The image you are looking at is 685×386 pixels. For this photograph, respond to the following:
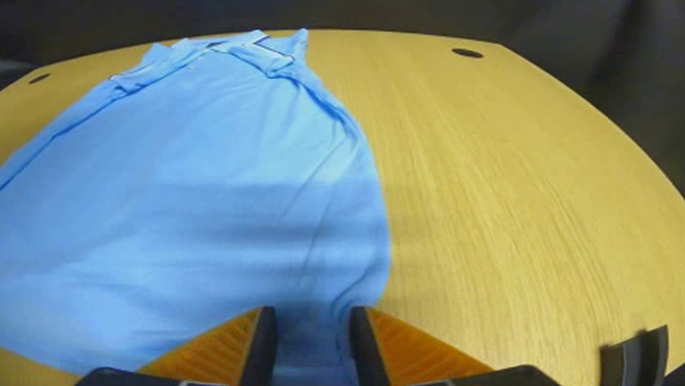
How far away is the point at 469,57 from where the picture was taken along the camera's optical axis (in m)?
0.485

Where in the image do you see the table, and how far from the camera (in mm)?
(536, 198), 225 mm

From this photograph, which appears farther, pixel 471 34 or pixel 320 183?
pixel 471 34

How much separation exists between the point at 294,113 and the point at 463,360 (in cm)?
26.2

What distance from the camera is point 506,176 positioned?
0.243 m

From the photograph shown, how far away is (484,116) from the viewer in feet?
1.042

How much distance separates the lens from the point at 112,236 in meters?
0.170

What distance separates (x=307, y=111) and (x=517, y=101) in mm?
296

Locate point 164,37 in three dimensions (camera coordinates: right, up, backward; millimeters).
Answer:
(-388, 407, -537)

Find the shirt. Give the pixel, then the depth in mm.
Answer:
[183, 207], 196 mm

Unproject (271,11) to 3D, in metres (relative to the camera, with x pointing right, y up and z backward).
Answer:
(-0.131, 0.422, -0.525)

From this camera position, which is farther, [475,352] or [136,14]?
[136,14]

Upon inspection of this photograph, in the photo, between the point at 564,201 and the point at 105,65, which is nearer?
the point at 564,201

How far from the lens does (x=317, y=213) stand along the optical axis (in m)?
0.200

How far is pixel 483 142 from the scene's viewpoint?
0.278m

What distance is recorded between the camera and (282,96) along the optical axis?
0.311 meters

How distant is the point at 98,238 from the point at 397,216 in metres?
0.209

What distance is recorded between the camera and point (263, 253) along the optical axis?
17.6 cm

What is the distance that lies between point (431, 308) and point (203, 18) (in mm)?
692
